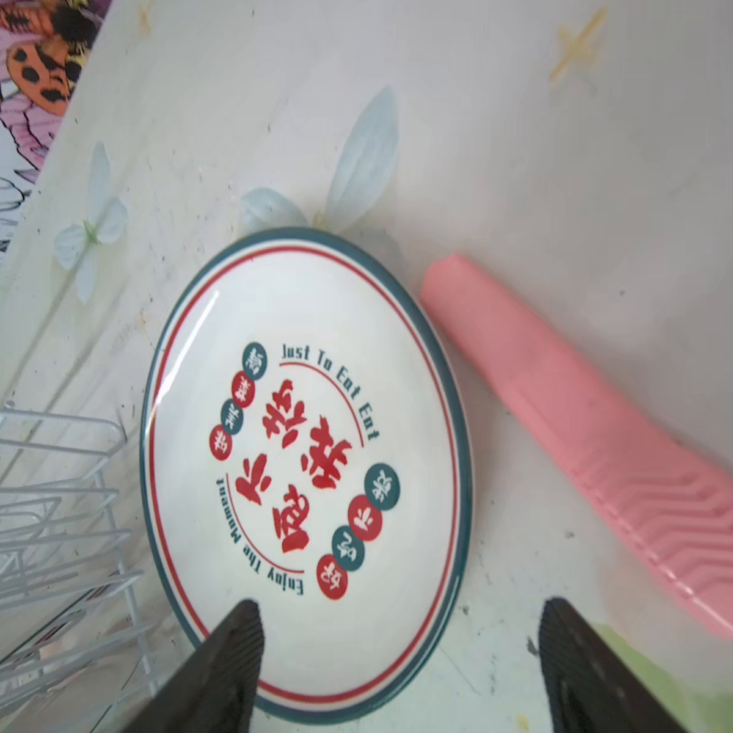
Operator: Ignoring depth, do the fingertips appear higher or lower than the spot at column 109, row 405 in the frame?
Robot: lower
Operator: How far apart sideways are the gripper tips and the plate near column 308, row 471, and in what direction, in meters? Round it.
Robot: 0.04 m left
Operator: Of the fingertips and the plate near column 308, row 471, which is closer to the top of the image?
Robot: the plate near column 308, row 471
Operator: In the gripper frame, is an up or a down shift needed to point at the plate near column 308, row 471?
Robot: down
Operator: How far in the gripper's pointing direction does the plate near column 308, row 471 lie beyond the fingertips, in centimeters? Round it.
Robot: 9 cm
